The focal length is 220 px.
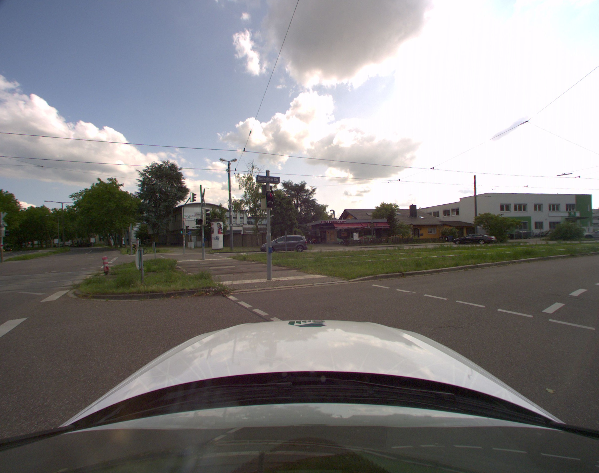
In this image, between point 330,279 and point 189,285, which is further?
point 330,279

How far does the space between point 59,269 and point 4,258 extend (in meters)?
14.0

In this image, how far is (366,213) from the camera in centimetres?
4800

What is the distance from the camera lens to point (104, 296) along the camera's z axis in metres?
5.71

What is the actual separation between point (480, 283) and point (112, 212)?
163ft

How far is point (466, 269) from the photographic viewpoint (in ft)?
28.3

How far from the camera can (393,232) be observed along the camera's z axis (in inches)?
1518

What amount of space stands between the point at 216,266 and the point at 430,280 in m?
10.3

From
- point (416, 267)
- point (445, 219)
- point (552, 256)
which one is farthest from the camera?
point (445, 219)

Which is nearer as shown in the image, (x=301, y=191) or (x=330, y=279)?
(x=330, y=279)

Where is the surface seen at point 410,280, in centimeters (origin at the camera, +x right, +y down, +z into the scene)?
(336, 142, 704)

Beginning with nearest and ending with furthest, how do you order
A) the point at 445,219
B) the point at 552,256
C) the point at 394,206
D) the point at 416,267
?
the point at 416,267
the point at 552,256
the point at 394,206
the point at 445,219

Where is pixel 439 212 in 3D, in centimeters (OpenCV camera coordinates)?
(3468, -571, 5705)

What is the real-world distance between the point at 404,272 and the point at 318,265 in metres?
3.81

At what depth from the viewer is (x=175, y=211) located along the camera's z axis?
51.0 metres

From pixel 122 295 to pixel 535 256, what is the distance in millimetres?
17145

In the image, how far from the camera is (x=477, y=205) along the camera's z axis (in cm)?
4732

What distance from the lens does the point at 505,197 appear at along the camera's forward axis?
45.6 metres

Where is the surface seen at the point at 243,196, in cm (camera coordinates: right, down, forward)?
(-963, -617, 3598)

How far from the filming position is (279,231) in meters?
32.8

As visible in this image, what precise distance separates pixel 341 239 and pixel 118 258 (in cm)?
2951

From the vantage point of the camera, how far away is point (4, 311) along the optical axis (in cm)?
480
